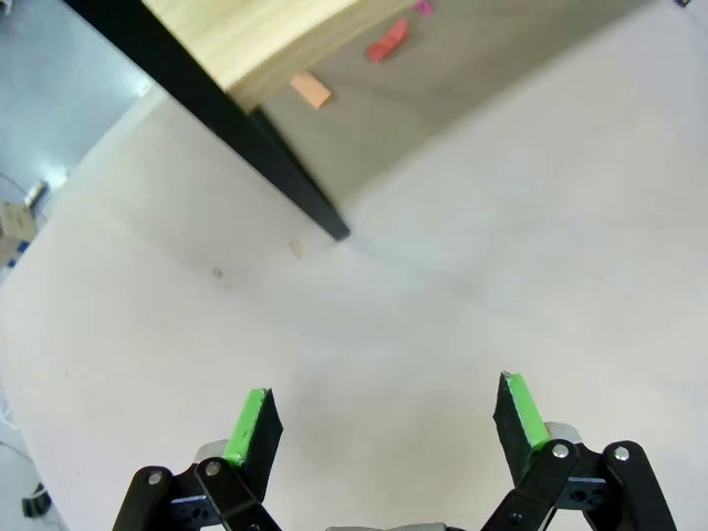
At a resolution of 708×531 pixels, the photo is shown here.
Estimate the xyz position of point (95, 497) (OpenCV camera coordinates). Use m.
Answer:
(-0.235, 0.202, 0.264)

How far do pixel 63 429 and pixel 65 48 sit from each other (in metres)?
2.048

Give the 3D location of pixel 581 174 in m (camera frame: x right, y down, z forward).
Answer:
(0.147, -0.065, 0.231)

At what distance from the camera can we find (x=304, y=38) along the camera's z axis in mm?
97

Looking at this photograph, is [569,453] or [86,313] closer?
[569,453]

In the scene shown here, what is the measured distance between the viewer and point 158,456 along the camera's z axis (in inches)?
10.16

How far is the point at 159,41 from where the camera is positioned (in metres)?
0.069

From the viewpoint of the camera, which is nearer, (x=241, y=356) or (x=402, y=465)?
(x=402, y=465)

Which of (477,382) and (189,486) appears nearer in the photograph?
(189,486)

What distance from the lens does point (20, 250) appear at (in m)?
1.422

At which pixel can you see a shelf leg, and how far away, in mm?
(282,178), 150 mm

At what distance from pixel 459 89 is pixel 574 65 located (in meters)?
0.095

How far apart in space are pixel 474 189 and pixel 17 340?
0.452 metres

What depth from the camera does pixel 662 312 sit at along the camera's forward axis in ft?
0.685

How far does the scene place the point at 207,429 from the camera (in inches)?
9.98

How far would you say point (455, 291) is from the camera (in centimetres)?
23.7

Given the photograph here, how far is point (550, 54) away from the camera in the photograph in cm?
24.5

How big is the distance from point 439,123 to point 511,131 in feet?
0.161
